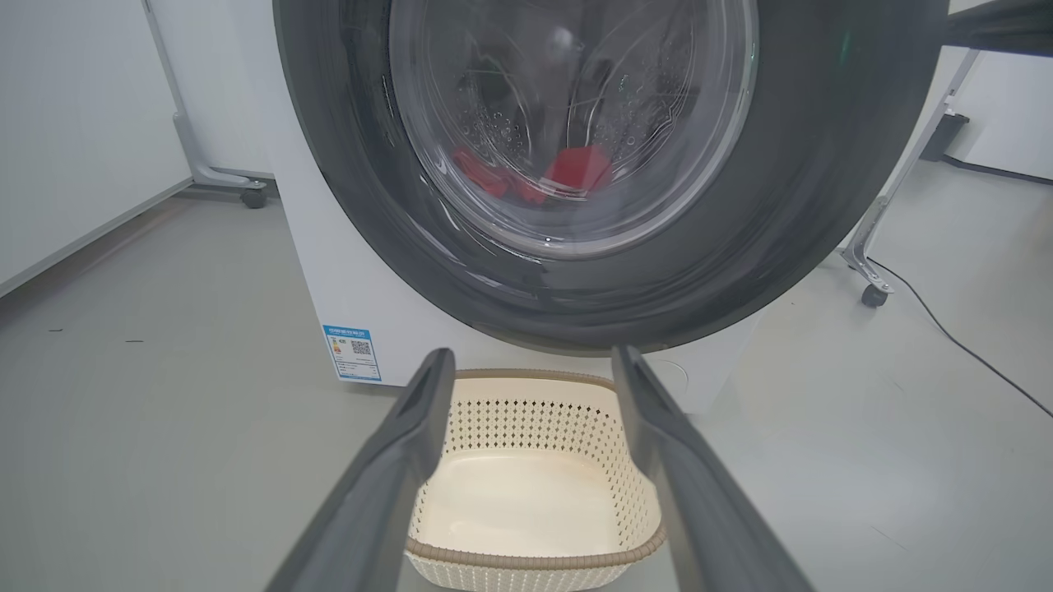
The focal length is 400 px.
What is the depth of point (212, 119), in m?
0.94
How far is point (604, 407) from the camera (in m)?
0.49
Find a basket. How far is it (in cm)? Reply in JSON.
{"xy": [535, 508], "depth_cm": 48.9}
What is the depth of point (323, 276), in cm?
47.3
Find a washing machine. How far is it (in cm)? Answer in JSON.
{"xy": [576, 169], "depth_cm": 45.4}
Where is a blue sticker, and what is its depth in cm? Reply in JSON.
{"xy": [349, 339], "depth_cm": 53.3}
